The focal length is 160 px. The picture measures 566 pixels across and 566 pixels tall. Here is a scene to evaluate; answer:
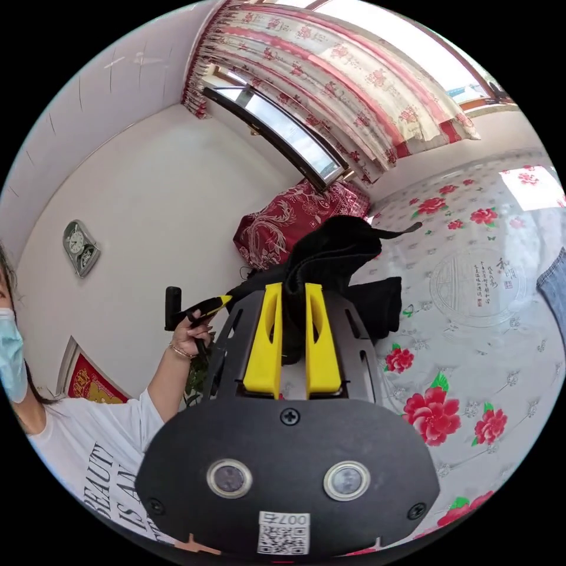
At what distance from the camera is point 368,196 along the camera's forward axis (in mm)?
1415

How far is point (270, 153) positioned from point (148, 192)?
1.442 meters

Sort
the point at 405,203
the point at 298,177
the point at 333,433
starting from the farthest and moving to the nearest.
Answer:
the point at 298,177, the point at 405,203, the point at 333,433

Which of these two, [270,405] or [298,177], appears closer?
[270,405]

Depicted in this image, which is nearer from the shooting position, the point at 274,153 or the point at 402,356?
the point at 402,356

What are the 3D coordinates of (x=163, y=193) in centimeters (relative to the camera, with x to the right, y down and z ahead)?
(-117.1, -92.0, 119.3)

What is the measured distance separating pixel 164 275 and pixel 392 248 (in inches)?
69.03

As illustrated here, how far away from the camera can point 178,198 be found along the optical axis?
1269 millimetres

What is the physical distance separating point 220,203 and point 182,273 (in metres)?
0.776

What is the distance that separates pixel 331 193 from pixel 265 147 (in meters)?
1.084

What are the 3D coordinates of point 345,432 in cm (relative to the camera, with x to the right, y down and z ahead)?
(2.0, 4.6, 3.9)

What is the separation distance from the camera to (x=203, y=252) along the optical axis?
1389mm

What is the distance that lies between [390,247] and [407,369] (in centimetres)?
74.5

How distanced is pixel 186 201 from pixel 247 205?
2.071 ft

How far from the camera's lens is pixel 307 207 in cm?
125.6

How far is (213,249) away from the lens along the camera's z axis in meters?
1.427

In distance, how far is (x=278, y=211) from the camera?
3.899 feet

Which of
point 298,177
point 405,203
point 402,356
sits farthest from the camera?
point 298,177

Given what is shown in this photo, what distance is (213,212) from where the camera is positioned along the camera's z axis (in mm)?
1426

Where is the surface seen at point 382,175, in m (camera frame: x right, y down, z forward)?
(0.900, -1.036, 1.147)

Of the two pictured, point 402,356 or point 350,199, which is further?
point 350,199

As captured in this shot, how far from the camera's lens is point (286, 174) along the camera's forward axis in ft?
5.833

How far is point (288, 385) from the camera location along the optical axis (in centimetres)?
69.8
